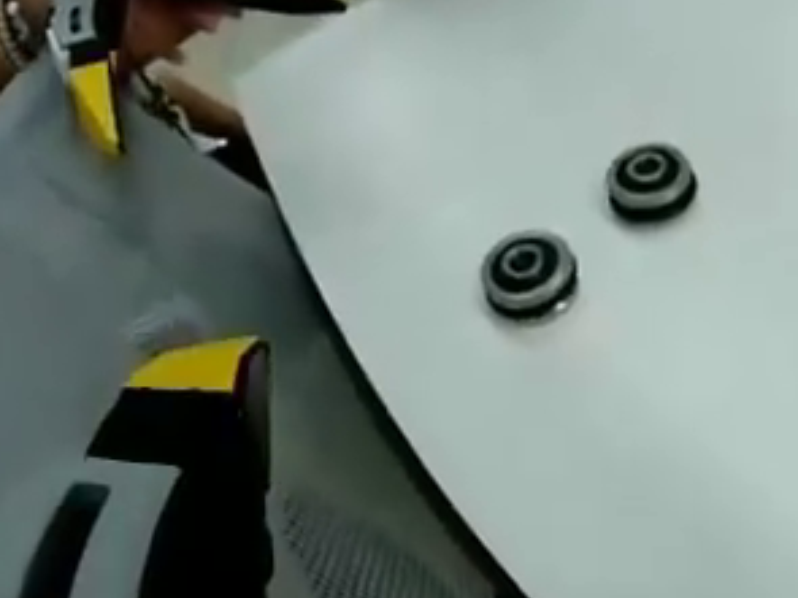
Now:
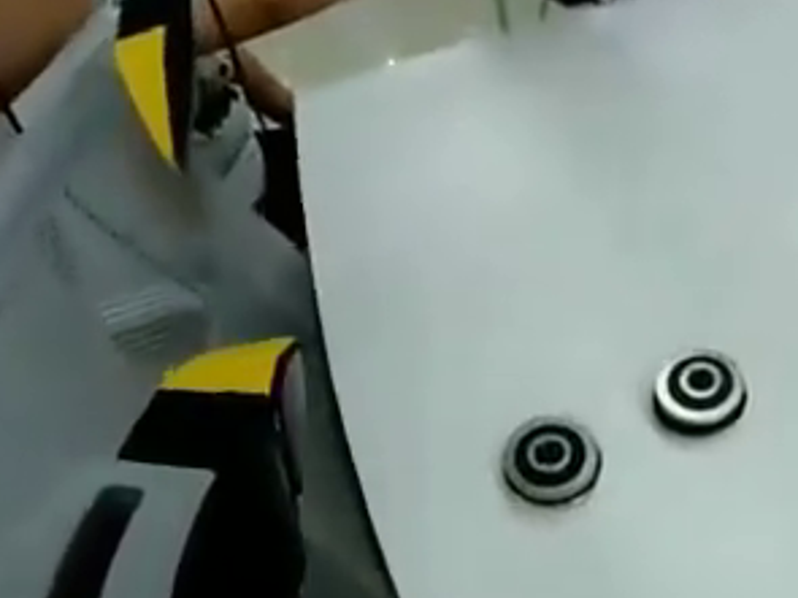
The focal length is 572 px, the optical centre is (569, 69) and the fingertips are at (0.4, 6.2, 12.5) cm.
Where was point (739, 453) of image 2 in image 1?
[701, 237]
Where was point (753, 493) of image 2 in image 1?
[723, 280]
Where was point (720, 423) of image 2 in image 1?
[675, 204]
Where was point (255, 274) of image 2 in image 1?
[216, 220]
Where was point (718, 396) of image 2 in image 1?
[666, 177]
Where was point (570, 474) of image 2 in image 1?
[546, 276]
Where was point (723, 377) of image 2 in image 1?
[668, 161]
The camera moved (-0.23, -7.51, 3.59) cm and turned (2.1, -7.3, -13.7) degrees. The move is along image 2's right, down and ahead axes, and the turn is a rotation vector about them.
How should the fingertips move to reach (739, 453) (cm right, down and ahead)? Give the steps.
Match in image 1: (701, 237)
Lens distortion: too large to triangulate
Estimated depth: about 21.0 cm
Right of the camera: about 7.7 cm
Down from the camera: about 17.5 cm
From the fingertips = (right, down, depth) - fingertips = (7.7, 17.5, 21.0) - (0.4, 6.2, 12.5) = (7.3, 11.3, 8.5) cm
Between the fingers? no
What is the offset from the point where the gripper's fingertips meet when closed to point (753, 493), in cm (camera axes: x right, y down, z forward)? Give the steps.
Match in image 1: (723, 280)
Lens distortion: too large to triangulate
Estimated depth: about 19.0 cm
Right of the camera: about 8.0 cm
Down from the camera: about 18.5 cm
From the fingertips = (right, down, depth) - fingertips = (8.0, 18.5, 19.0) - (0.4, 6.2, 12.5) = (7.6, 12.3, 6.5) cm
Between the fingers? no
